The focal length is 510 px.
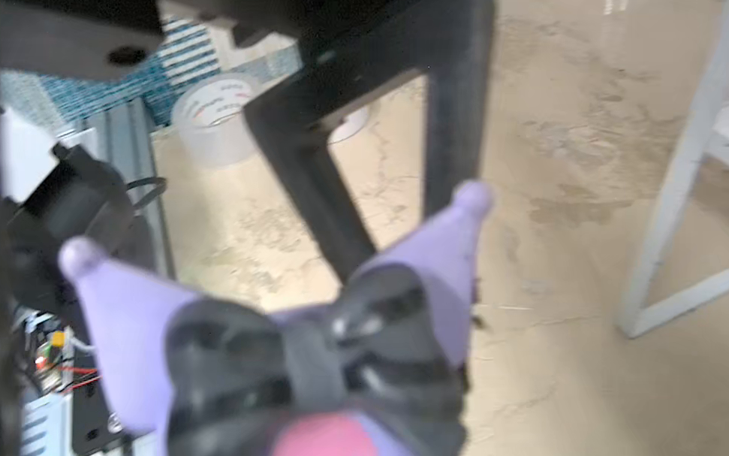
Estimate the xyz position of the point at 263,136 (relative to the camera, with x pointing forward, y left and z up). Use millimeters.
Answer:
(127, 27, 22)

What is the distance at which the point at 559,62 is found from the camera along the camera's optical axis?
53.8 centimetres

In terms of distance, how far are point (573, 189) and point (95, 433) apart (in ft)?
1.311

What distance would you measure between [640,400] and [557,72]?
0.315 meters

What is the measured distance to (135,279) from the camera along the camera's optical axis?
6.4 centimetres

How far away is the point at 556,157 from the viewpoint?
45.7cm

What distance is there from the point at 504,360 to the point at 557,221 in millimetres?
120

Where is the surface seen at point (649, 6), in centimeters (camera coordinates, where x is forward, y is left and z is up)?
(57.6, -30.8, 23.1)

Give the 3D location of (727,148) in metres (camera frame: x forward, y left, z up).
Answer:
(0.222, -0.145, 0.032)

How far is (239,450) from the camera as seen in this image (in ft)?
0.156

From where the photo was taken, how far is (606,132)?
1.531 feet

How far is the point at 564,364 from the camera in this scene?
0.348 m

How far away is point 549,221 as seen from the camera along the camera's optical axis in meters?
0.417

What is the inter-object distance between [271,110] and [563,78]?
46.6cm

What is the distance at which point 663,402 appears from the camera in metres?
0.329

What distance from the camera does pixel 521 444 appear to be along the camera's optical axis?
0.324 meters

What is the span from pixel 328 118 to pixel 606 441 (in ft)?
0.921

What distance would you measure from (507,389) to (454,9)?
288 mm
